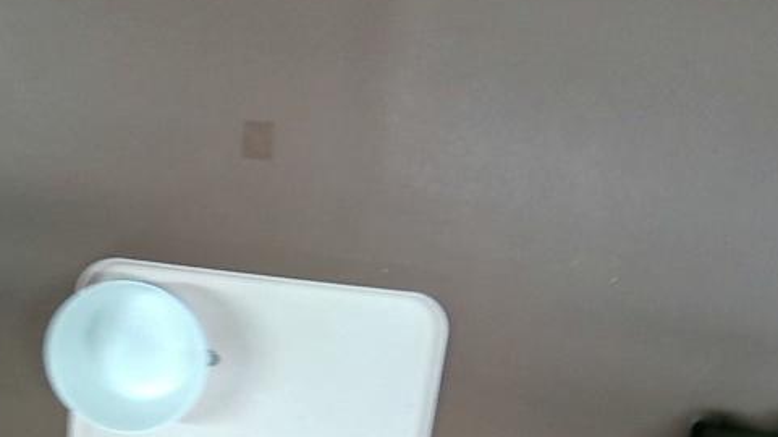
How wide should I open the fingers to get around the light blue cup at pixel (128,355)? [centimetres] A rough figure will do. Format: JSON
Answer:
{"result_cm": 12}
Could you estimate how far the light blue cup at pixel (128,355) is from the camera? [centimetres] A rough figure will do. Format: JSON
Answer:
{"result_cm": 51}
